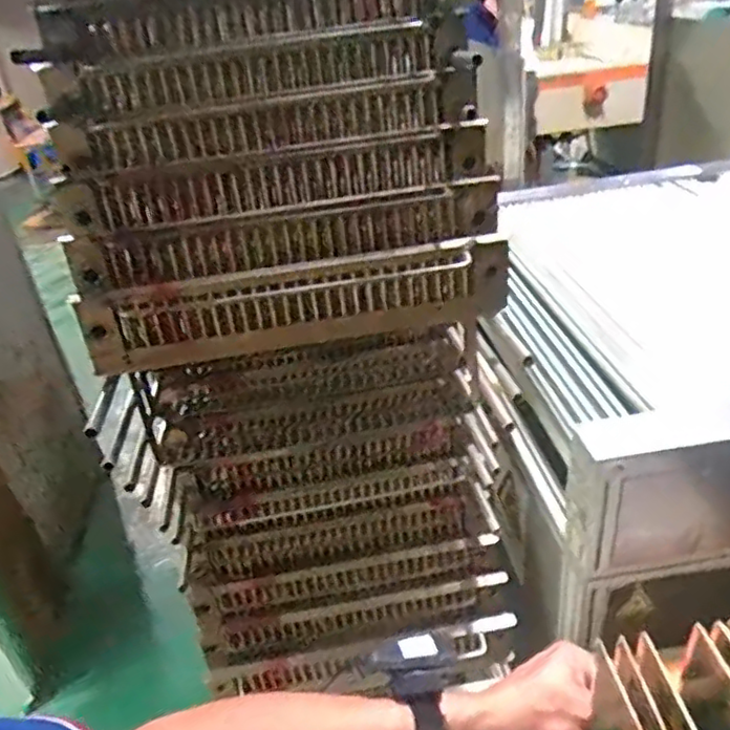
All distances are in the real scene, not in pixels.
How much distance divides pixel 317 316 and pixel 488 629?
20.12 inches

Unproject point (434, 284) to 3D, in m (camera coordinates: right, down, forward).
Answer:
(0.070, -0.081, 0.668)

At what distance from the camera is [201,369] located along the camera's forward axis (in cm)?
85.7

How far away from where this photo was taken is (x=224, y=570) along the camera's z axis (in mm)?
885

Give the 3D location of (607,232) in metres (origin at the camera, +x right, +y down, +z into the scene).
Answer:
(0.525, -0.287, 1.435)

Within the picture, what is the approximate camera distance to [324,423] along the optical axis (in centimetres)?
87.5

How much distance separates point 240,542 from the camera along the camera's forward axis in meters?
0.88

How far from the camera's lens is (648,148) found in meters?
2.06

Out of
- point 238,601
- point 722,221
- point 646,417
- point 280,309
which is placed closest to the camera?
point 280,309

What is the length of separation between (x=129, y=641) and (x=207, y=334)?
5.602 ft

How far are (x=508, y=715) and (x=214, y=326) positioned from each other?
0.41 metres

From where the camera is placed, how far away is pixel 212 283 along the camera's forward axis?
607 millimetres

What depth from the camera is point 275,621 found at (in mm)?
880

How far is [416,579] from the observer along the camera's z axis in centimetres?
88.7

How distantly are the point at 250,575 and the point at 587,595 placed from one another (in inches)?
17.07

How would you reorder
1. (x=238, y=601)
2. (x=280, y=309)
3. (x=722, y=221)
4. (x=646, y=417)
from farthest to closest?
(x=722, y=221) → (x=238, y=601) → (x=646, y=417) → (x=280, y=309)

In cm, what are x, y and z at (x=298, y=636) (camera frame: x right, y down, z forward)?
(-8.9, 36.3, 88.8)

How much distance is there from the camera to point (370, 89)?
648 mm

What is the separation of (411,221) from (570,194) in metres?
0.91

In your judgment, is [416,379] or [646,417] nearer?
[646,417]

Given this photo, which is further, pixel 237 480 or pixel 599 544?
pixel 237 480

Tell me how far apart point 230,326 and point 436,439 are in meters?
0.37

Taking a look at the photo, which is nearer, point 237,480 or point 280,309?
point 280,309
